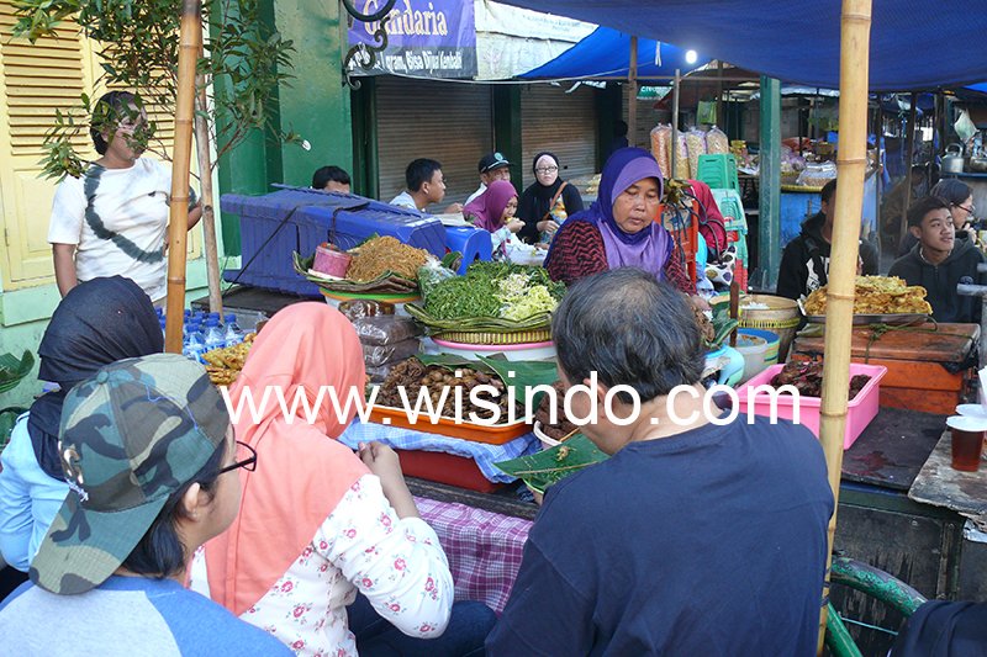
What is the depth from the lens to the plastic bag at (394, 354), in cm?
357.8
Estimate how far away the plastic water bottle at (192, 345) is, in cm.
360.9
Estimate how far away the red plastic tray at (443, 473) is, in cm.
301.4
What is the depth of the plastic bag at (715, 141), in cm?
1095.3
